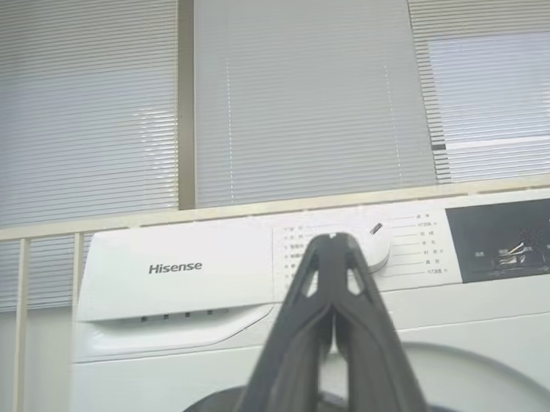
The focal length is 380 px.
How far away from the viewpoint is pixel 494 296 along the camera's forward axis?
1.095 ft

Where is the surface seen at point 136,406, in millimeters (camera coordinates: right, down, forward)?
(-119, 175, 371)

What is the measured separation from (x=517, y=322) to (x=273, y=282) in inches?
8.99

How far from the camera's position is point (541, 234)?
0.33m

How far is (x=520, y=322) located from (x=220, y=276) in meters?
0.28

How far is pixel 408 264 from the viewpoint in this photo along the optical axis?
0.35 metres

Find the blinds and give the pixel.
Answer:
[312, 60]

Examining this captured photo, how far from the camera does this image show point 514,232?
1.107 ft

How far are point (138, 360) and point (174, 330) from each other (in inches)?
1.54

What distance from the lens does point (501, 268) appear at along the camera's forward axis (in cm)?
33.5

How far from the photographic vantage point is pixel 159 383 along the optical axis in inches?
14.54

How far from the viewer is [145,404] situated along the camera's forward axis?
369mm

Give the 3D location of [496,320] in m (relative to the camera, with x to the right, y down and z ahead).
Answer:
(0.203, 0.107, 0.334)

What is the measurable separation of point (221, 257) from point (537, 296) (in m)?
0.30

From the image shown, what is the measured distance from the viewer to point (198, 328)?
1.222 feet
